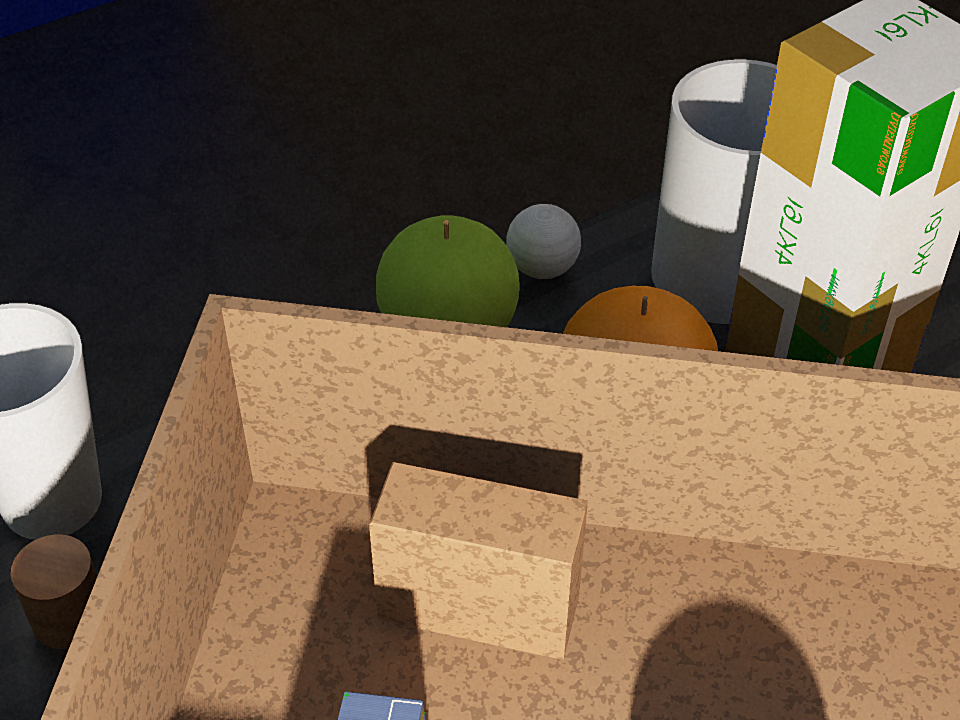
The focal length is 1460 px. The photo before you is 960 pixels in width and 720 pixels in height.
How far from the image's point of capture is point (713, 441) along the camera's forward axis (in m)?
0.617

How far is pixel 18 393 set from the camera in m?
0.664

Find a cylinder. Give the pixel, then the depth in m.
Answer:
(54,586), 0.607 m

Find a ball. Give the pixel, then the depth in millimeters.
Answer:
[544,241], 757 millimeters

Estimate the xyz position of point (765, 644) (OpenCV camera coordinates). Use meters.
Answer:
(0.123, 0.123, 0.630)

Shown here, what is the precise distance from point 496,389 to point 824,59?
7.39 inches

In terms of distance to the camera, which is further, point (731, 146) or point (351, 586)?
point (731, 146)

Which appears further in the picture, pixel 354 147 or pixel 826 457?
pixel 354 147

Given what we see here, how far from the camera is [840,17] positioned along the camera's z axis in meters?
0.594

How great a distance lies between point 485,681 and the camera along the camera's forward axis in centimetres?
61.7

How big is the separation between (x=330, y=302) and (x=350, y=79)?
0.466 meters

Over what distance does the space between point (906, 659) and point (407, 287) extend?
284 mm

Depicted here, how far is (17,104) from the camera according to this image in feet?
6.970

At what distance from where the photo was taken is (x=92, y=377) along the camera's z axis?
1.765 m

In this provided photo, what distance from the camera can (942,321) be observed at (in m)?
0.765

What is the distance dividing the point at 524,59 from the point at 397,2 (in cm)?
24.8

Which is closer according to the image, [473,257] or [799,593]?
[799,593]

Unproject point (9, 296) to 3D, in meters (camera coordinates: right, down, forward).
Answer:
(-0.600, -0.081, 1.858)

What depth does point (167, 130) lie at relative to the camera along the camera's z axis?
82.07 inches
